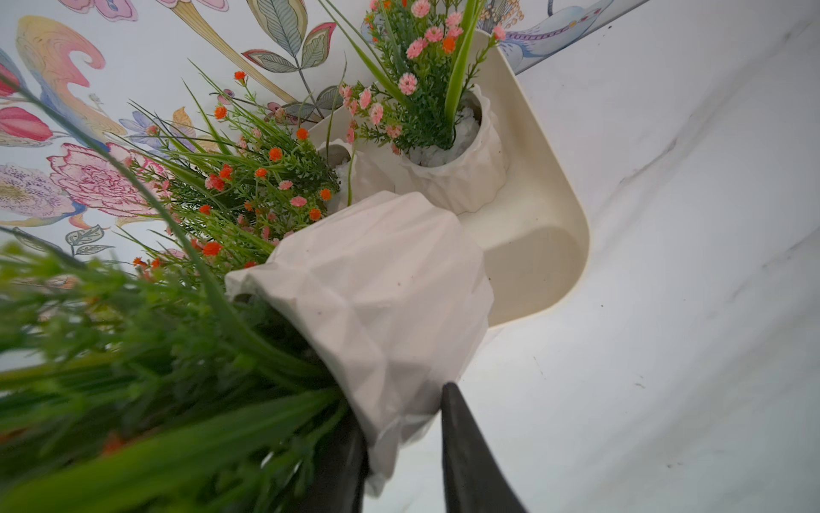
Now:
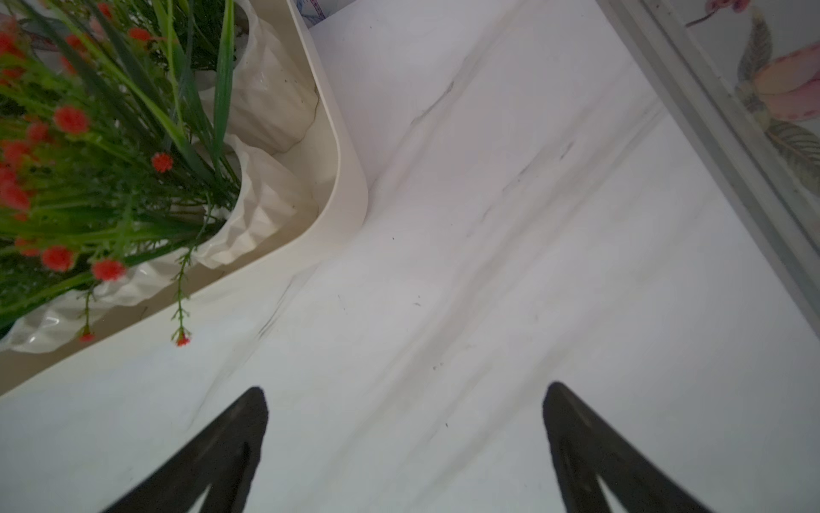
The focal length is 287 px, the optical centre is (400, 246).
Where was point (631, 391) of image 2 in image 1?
out of view
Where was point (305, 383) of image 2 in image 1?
[501, 442]
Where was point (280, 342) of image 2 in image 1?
[471, 394]
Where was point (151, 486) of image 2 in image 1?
on the gripper
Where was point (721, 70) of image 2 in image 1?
out of view
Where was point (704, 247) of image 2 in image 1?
out of view
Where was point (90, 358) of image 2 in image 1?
hidden
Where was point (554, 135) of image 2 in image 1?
out of view
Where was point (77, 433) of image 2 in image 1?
hidden
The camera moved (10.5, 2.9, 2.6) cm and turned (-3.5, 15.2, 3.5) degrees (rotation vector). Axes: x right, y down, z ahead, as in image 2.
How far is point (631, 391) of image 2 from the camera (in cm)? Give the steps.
Same point in image 1: out of view, so can't triangulate
Estimated depth ≈ 18.4 cm
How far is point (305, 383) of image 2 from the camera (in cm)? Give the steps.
Same point in image 1: (501, 442)
Lens distortion: small, but non-square pixels can throw off triangulation
Estimated depth ≈ 23.8 cm
